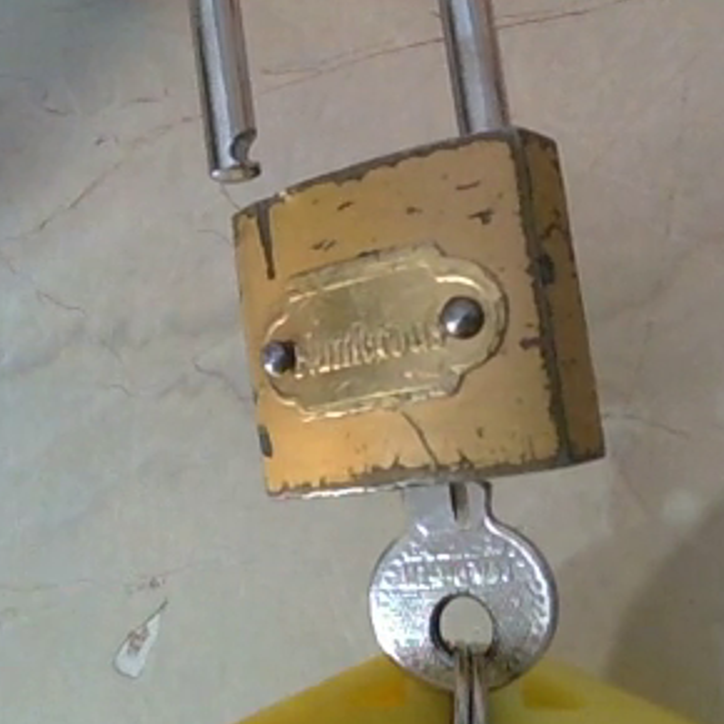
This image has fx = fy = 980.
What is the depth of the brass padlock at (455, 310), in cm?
8.3
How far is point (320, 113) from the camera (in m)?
0.14
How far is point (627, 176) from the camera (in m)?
0.11
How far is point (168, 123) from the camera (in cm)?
16.3
